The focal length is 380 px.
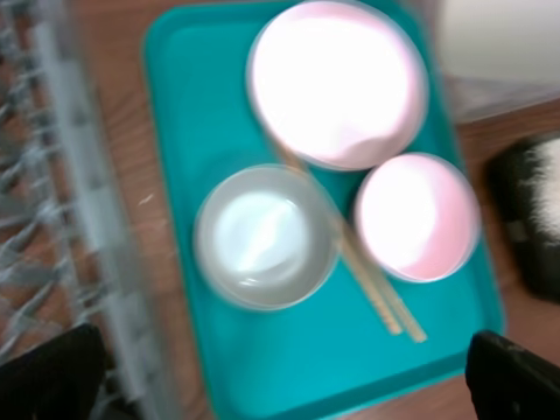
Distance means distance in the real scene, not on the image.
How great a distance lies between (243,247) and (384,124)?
19.9 cm

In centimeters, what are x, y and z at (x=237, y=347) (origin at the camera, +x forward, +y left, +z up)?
(34.4, 3.8, -12.4)

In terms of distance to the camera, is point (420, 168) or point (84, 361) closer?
point (84, 361)

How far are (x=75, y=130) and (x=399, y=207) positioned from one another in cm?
28.4

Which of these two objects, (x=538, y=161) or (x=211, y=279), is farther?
(x=538, y=161)

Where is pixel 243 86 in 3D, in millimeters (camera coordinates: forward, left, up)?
(385, 37, 124)

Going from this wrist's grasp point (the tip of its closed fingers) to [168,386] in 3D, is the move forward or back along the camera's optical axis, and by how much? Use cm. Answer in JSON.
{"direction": "forward", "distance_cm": 19.7}

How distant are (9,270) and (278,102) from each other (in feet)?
0.917

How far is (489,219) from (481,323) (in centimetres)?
11.4

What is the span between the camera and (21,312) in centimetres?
30.3

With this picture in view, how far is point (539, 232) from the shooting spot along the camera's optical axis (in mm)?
387

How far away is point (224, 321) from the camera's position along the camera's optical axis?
34.5 centimetres

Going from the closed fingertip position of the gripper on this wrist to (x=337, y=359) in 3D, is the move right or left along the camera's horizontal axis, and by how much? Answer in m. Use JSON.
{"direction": "right", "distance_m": 0.054}

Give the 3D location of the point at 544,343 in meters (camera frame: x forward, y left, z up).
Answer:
(0.408, -0.292, -0.147)

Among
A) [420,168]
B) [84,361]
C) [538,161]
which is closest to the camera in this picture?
[84,361]

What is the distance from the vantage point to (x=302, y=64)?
0.396 meters

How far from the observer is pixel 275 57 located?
38.6cm

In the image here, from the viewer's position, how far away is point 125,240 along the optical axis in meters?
0.297

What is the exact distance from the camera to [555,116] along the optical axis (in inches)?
18.19

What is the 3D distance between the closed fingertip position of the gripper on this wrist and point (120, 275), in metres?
0.194

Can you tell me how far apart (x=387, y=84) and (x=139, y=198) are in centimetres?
28.4

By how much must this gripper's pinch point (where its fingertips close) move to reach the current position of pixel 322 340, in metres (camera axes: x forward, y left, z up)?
(0.263, -0.040, -0.089)

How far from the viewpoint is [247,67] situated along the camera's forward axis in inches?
15.31

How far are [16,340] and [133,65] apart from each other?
26.1cm

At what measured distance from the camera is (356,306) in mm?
370

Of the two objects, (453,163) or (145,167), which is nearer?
(145,167)

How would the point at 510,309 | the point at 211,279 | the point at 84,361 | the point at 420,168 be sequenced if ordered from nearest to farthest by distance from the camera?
1. the point at 84,361
2. the point at 211,279
3. the point at 420,168
4. the point at 510,309
